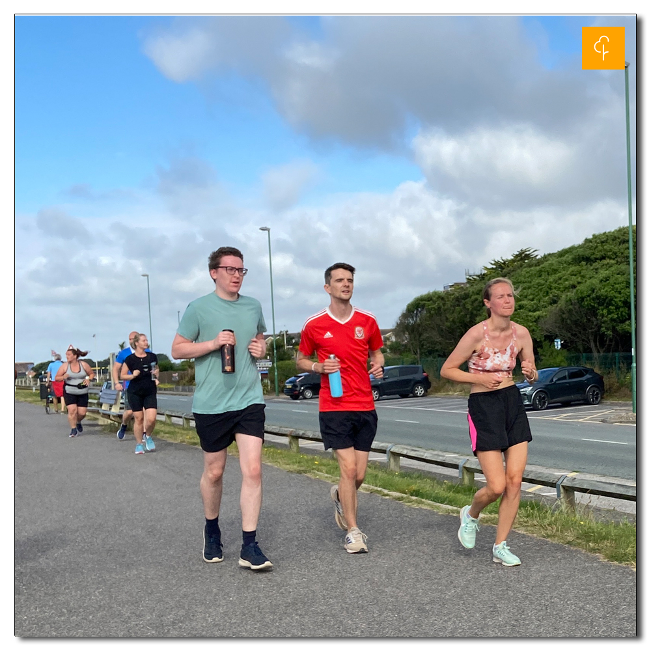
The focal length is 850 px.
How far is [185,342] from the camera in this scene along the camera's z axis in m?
5.16

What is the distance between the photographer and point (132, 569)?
512cm

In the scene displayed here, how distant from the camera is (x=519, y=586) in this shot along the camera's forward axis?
445 centimetres

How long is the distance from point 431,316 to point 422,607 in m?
43.0

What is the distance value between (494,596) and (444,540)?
4.79 feet

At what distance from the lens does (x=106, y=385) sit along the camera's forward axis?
20.4 m

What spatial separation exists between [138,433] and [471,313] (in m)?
32.7

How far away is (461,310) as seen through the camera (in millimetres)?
43875

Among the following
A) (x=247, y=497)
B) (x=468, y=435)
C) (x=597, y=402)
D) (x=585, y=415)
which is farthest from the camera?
(x=597, y=402)

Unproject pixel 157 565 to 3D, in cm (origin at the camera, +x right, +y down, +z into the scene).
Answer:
(-104, 148, 522)

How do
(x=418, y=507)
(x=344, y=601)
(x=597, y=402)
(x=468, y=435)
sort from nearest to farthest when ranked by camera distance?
(x=344, y=601), (x=418, y=507), (x=468, y=435), (x=597, y=402)

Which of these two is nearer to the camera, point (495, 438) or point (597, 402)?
point (495, 438)

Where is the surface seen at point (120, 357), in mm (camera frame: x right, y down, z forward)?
(-3043, 477, 12523)

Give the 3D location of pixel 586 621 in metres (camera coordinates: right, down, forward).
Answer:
(1.18, 1.33, 3.81)

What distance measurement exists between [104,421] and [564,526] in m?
16.1

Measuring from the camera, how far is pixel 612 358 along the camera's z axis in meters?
31.8

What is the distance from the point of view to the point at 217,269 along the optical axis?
5238mm

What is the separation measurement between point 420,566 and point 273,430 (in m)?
7.63

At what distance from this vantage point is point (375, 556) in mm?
5324

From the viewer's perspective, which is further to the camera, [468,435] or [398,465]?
[468,435]

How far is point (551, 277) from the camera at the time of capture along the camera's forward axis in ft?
142

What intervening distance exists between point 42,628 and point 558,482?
4.03 m

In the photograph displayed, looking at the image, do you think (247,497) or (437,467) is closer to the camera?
(247,497)
